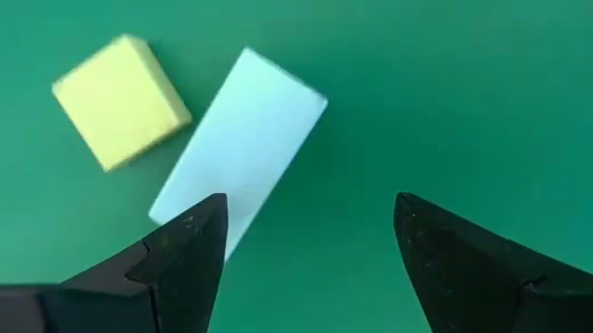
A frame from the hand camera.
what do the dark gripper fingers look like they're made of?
Black plastic or rubber

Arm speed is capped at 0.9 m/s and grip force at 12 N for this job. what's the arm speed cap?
0.9 m/s

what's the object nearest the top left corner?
It's a pale yellow block.

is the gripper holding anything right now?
No, it's empty.

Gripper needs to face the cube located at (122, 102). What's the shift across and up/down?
Left by 5.5 cm; up by 3.3 cm.

